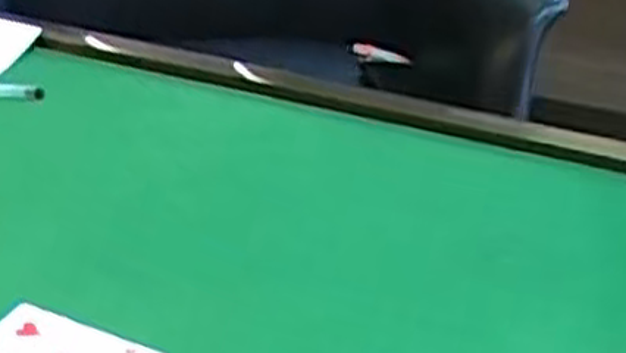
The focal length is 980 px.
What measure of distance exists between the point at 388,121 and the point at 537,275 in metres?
0.17

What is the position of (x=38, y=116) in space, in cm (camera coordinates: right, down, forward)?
(-18.7, -4.0, 67.8)

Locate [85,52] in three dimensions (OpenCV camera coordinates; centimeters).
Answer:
(-16.9, -9.1, 74.0)

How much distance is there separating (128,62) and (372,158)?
0.21 m

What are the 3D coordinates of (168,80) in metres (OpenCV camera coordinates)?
(-0.104, -0.069, 0.717)

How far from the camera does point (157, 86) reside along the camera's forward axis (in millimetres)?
710

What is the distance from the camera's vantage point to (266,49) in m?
1.35

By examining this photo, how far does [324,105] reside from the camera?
68.8cm

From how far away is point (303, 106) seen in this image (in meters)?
0.69

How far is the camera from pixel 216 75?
0.72 metres

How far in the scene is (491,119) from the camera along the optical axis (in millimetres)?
677

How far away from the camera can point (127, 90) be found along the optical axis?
0.70 metres

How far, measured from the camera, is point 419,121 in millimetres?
679

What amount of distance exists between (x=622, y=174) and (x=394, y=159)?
0.15 m

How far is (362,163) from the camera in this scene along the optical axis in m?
0.64
